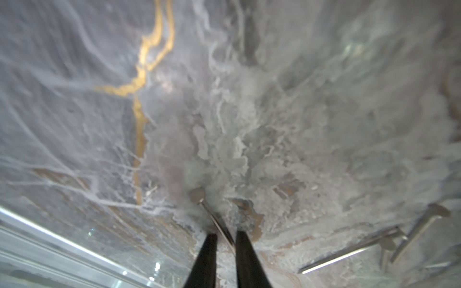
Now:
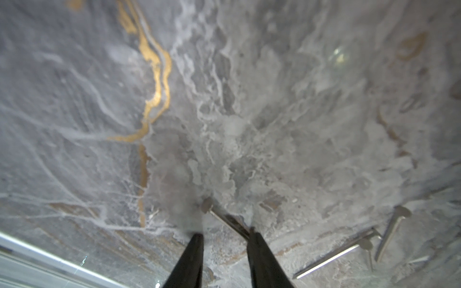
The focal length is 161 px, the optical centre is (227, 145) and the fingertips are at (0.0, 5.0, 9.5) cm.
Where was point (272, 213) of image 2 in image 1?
[286, 201]
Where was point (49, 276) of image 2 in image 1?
[41, 249]
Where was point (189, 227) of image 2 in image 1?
[191, 209]
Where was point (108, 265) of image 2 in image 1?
[103, 243]
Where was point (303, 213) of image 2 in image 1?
[322, 203]
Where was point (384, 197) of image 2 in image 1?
[420, 192]
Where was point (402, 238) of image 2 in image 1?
[427, 240]
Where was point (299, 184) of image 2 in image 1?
[323, 168]
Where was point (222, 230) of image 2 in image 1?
[227, 216]
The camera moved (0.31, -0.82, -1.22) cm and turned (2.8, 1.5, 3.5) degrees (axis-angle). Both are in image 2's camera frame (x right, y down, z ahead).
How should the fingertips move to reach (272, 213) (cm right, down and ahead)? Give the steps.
Match in image 1: (286, 201)
Lens distortion: small
Corrected for the turn = (286, 201) rotated by (-2.8, -1.5, -3.5) degrees = (286, 206)
Disparity in x = 286 - 272 = 14 px
Pixels from centre = 286 - 227 = 59 px
Depth = (focal length * move right - pixels from centre * move ahead) / disparity = (161 * 0.31 - 59 * (-1.22)) / 14 = (49.91 - (-71.98)) / 14 = 121.89 / 14 = 8.7 cm
Right of the camera: about 2.5 cm
Down from the camera: about 3.4 cm
Offset = (right, down, depth) - fingertips = (2.5, 3.4, 8.7) - (0.0, 5.0, 9.5) = (2.5, -1.6, -0.8) cm
Between the fingers? maybe
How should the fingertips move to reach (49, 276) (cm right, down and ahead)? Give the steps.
Match in image 1: (41, 249)
Lens distortion: small
Corrected for the turn = (41, 249) rotated by (-2.8, -1.5, -3.5) degrees = (31, 276)
Disparity in x = 31 - 49 = -18 px
Pixels from centre = 31 - 227 = -196 px
Depth = (focal length * move right - pixels from centre * move ahead) / disparity = (161 * 0.31 - (-196) * (-1.22)) / (-18) = (49.91 - 239.12) / (-18) = -189.21 / (-18) = 10.5 cm
Right of the camera: about -11.7 cm
Down from the camera: about 8.0 cm
Offset = (right, down, depth) - fingertips = (-11.7, 8.0, 10.5) - (0.0, 5.0, 9.5) = (-11.7, 3.0, 1.0) cm
Between the fingers? no
